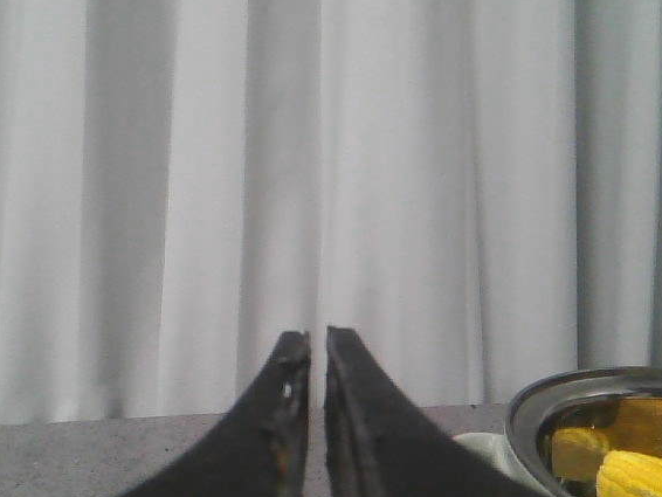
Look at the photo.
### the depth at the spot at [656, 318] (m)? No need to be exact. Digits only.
0.75

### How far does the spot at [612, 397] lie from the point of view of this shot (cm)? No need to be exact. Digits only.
42

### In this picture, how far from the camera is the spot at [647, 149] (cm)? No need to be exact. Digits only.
69

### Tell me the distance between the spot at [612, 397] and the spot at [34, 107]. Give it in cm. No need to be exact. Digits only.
60

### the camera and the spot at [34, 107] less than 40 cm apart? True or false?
false

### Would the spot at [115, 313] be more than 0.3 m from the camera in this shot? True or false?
true

